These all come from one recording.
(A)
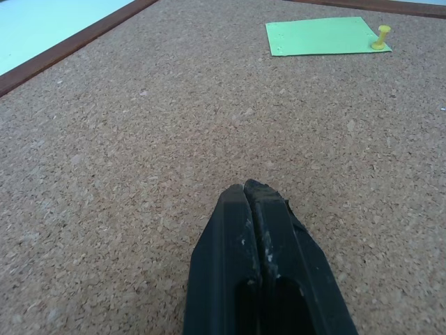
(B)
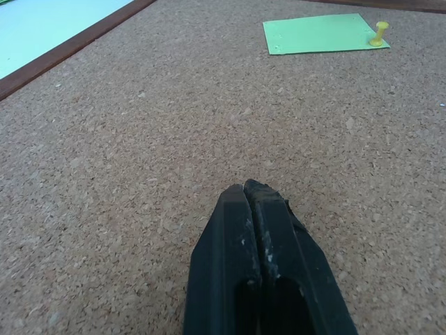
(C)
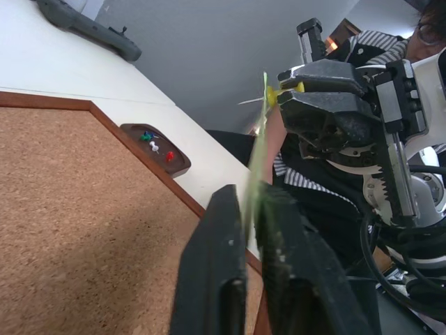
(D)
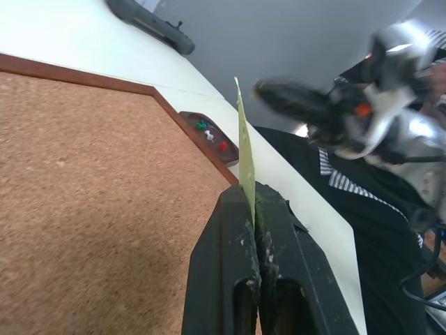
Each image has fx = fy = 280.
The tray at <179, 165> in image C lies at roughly 14.3 in from the camera.
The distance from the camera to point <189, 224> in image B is 4.0 in.
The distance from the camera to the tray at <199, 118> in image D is 14.7 in.
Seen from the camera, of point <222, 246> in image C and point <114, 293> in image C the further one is point <114, 293> in image C.
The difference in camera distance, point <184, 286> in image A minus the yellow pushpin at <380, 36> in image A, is -3.2 in.
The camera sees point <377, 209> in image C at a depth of 10.0 in.
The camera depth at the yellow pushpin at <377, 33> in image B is 6.7 in.
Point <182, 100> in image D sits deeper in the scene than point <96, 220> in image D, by 10.8 in.
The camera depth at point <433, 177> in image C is 8.5 in.
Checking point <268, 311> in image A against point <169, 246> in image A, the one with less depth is point <268, 311> in image A.
